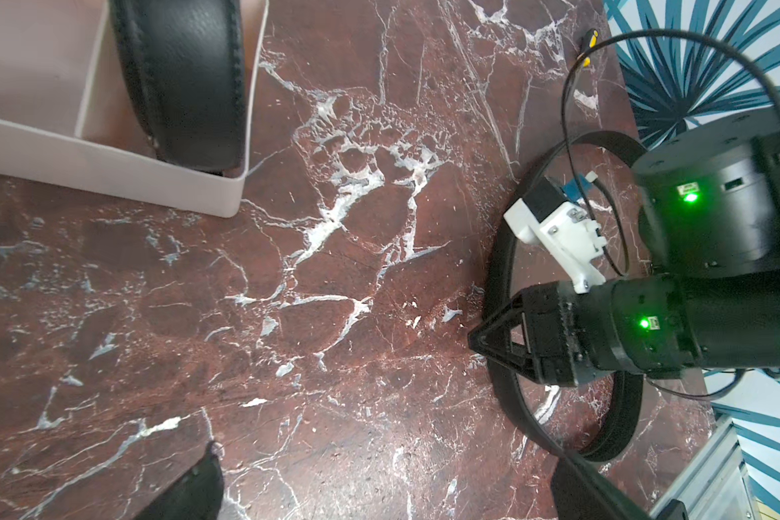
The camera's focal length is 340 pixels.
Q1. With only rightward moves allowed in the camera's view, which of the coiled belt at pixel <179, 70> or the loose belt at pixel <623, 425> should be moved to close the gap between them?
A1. the coiled belt

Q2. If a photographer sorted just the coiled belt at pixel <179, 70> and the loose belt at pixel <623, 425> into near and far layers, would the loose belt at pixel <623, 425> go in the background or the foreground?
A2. the background

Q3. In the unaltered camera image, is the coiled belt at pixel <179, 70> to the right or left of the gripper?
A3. left

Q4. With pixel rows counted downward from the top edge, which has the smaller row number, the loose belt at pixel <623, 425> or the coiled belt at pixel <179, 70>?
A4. the coiled belt

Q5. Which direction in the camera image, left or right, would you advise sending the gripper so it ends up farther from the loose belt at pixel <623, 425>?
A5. left

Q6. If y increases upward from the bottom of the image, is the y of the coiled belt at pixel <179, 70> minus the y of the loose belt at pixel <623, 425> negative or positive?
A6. positive

